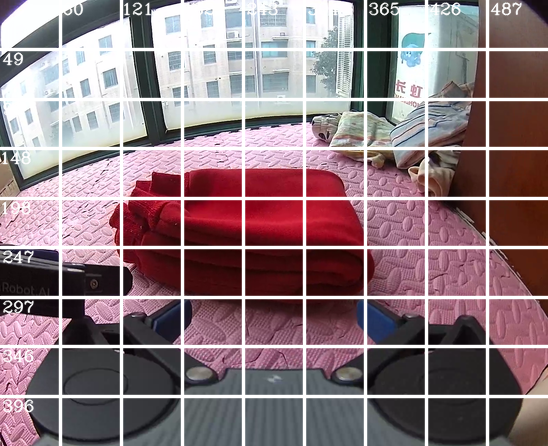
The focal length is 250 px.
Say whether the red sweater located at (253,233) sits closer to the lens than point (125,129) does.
yes
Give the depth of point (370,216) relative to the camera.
approx. 316 mm
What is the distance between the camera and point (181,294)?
approx. 234 mm
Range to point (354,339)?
approx. 188 mm
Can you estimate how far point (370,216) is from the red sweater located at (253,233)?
approx. 191 mm
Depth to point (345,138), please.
approx. 459 mm
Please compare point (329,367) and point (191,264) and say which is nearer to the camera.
point (329,367)
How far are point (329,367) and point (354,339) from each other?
approx. 33 mm
